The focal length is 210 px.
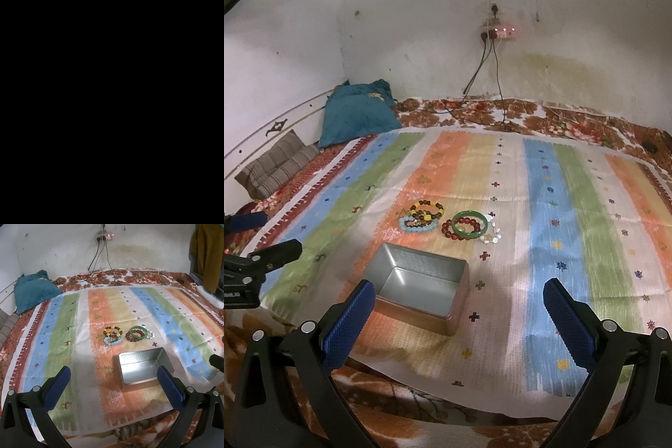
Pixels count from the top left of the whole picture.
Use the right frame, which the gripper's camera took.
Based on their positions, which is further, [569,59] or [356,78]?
[356,78]

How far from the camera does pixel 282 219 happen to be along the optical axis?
0.486 meters

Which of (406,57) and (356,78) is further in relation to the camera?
(356,78)

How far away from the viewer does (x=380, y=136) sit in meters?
0.832

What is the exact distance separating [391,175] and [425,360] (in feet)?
1.614

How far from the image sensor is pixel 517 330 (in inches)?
10.12

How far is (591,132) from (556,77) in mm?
341

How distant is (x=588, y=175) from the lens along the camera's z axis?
53.0 cm

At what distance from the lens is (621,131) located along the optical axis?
0.699 meters

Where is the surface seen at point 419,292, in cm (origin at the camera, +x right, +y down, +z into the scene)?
(-4.6, 10.9, 32.5)

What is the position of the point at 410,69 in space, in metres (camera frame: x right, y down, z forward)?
(-0.225, -0.868, 0.948)

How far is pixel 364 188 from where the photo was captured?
55.7 centimetres

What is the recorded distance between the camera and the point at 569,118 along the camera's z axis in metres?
0.789

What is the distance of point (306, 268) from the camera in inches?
14.36

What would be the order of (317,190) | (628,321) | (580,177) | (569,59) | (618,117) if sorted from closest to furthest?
(628,321) < (580,177) < (317,190) < (569,59) < (618,117)

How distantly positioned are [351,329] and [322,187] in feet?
2.141

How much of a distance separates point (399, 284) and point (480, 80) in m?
1.046
